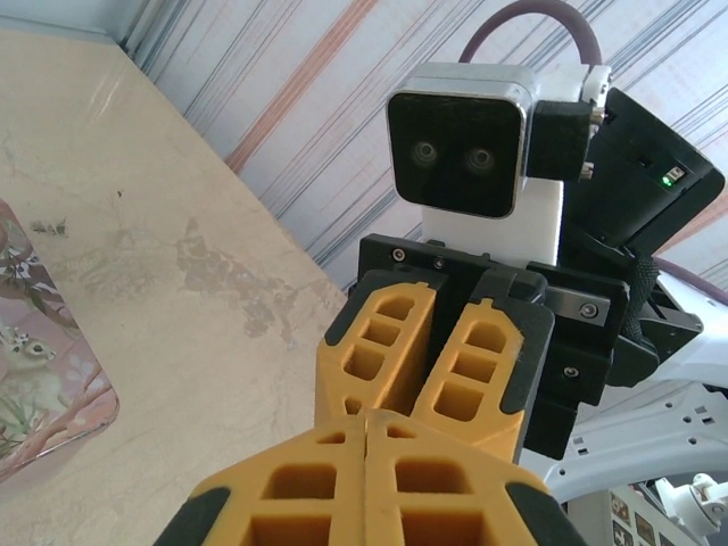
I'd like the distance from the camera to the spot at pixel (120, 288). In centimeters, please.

42 centimeters from the camera.

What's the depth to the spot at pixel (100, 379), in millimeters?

Roughly 273 millimeters from the viewpoint.

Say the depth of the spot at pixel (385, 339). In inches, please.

The depth is 5 inches.

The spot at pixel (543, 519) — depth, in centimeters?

About 5 centimeters from the camera.

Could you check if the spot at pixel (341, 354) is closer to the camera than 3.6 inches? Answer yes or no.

No

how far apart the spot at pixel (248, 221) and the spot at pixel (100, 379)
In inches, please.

Just about 16 inches.

